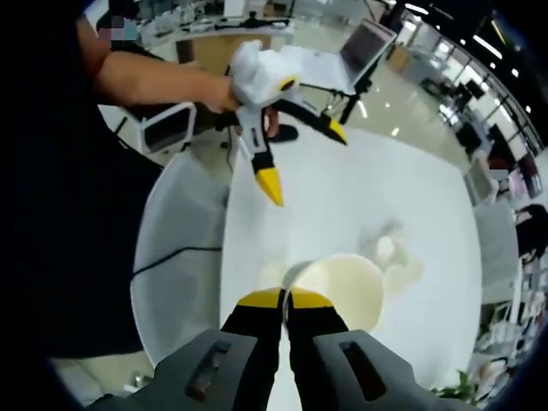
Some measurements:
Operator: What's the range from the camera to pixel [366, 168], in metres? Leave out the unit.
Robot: 0.524
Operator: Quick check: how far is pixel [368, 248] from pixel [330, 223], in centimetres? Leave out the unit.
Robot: 11.5
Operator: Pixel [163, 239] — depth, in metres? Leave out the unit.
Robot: 0.265
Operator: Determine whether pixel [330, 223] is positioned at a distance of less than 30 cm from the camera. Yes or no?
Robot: No.
